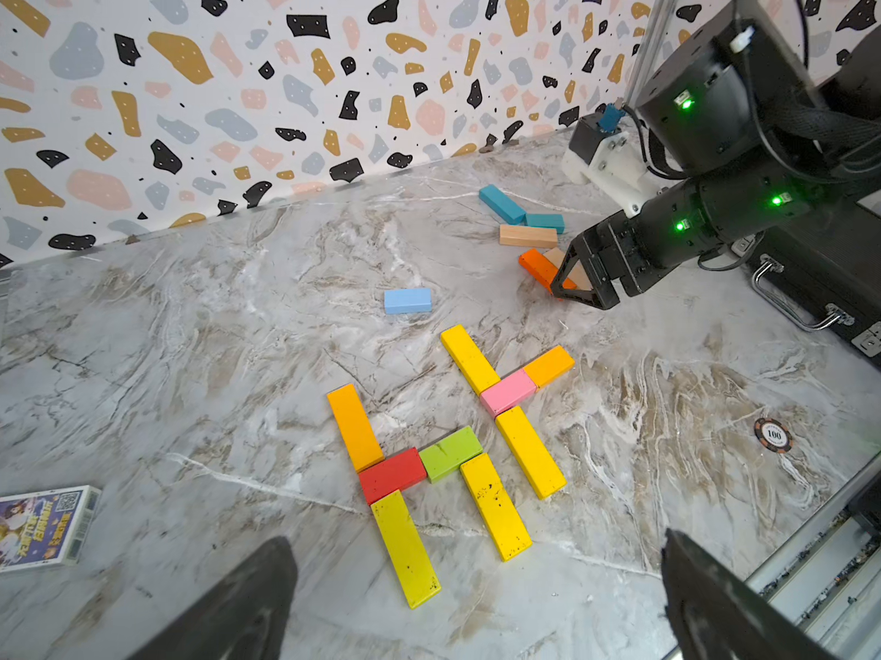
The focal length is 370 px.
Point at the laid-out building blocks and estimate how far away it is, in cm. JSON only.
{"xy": [449, 454], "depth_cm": 37.4}
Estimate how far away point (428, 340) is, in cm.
46.4
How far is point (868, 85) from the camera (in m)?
0.205
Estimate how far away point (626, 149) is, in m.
0.312
